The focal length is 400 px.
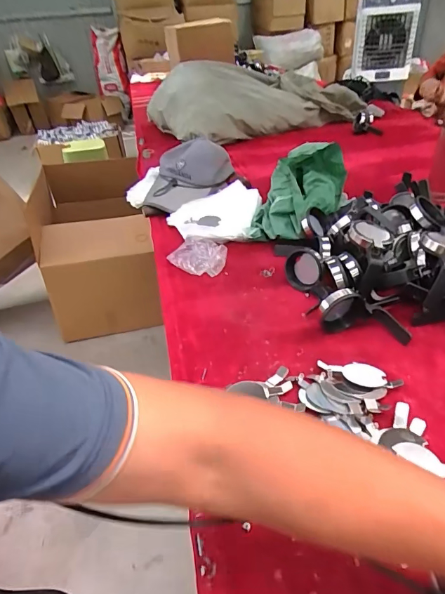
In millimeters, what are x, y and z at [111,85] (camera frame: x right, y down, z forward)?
(-652, -1240, 2342)

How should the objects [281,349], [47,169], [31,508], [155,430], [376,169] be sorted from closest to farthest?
1. [155,430]
2. [281,349]
3. [31,508]
4. [376,169]
5. [47,169]

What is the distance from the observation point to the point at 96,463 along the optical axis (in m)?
0.21

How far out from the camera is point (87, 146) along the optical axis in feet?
7.96

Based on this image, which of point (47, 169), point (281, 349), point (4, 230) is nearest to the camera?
point (281, 349)

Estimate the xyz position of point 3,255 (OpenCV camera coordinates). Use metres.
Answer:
(-0.811, -0.154, 1.478)

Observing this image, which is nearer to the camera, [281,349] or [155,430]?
[155,430]

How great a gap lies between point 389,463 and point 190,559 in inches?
34.07

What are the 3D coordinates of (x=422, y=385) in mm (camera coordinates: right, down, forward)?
(246, 109, 492)

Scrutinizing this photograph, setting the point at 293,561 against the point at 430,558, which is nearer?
the point at 430,558

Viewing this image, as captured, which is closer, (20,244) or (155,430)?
(155,430)

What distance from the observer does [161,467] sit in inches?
9.51

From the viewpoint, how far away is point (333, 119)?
156.7 centimetres

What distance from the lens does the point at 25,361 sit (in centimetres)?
22.5

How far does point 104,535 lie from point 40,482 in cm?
94.9

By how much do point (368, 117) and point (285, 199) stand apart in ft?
3.20

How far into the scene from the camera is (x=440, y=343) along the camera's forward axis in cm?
54.8

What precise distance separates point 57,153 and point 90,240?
137.0 cm

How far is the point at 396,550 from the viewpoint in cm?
24.9

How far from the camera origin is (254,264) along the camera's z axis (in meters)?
0.74

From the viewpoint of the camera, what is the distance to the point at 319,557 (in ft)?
1.15

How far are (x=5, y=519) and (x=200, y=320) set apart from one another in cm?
89.2

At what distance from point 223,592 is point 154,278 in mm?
1222
